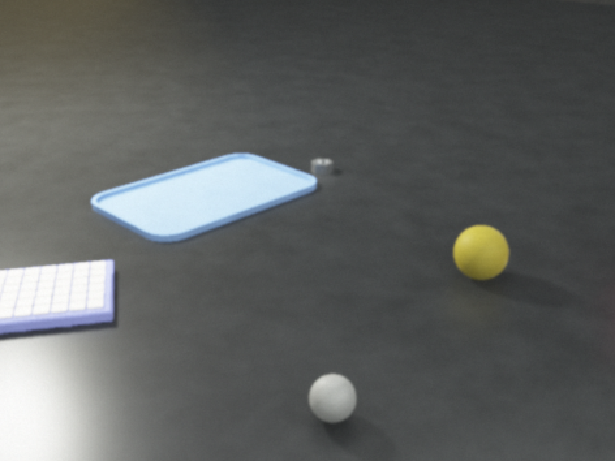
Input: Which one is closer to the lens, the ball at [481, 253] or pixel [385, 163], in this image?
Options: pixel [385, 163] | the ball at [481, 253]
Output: the ball at [481, 253]
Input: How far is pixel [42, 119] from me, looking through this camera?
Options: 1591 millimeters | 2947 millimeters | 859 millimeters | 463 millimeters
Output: 1591 millimeters
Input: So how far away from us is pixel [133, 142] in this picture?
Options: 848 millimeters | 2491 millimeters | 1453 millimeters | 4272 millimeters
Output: 1453 millimeters
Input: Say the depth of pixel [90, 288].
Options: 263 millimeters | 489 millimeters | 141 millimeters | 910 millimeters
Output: 910 millimeters
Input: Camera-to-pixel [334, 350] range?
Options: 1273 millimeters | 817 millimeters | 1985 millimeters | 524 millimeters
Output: 817 millimeters
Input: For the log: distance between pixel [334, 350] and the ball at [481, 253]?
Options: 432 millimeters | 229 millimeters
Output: 229 millimeters
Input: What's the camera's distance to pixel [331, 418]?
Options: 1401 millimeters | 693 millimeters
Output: 693 millimeters
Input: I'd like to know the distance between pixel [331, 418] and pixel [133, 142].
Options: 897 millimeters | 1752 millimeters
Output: 897 millimeters
